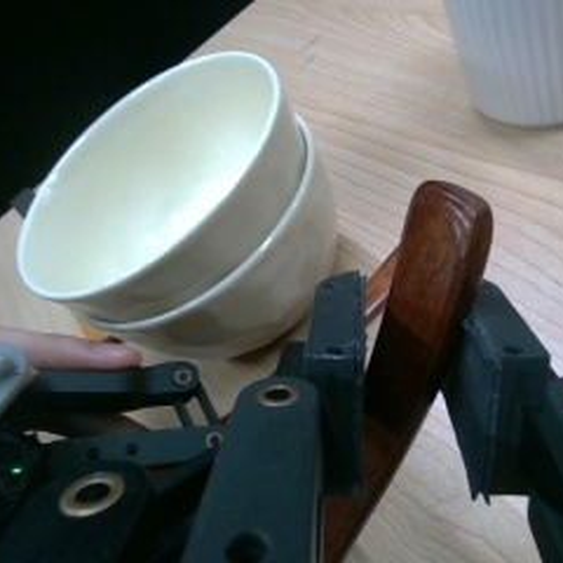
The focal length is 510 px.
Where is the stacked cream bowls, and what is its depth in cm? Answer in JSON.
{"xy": [177, 205], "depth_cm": 24.6}
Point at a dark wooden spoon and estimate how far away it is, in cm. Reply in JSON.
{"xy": [428, 292], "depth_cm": 8.6}
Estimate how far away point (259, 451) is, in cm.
5.9
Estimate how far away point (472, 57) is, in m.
0.231
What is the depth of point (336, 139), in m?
0.308
